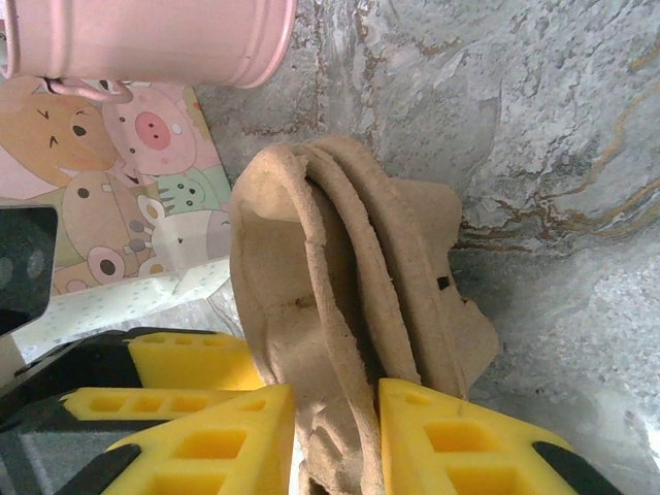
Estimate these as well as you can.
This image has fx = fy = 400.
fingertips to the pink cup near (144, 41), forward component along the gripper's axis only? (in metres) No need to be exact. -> 0.12 m
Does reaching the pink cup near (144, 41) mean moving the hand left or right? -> Left
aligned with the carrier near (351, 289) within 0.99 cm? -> No
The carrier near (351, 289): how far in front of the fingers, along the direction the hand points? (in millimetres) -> 12 mm
